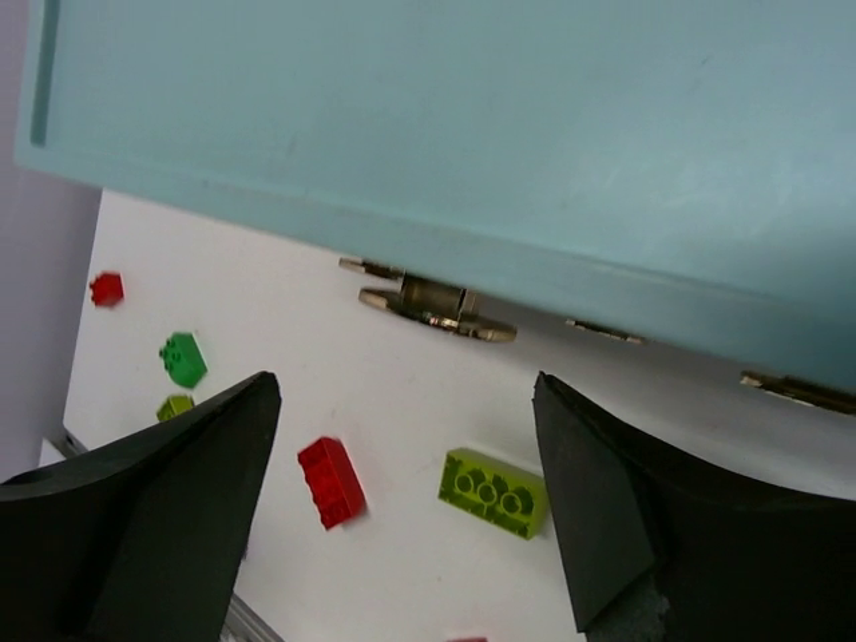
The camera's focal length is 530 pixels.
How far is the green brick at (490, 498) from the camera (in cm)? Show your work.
Physical span: about 3.6 cm
Edge pixels: (483, 518), (505, 462)
Span in pixels = sqrt((505 - 483)^2 + (518 - 462)^2) = 60 px
Depth = focal length * physical span / span in pixels = 530 * 3.6 / 60 = 31.8 cm
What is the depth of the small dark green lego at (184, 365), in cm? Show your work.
Physical span: about 5.3 cm
Edge pixels: (171, 336), (194, 386)
Span in pixels = sqrt((194 - 171)^2 + (386 - 336)^2) = 55 px
Depth = focal length * physical span / span in pixels = 530 * 5.3 / 55 = 51.1 cm
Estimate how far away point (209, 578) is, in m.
0.103
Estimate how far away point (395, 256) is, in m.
0.087
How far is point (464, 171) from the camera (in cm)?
8.2
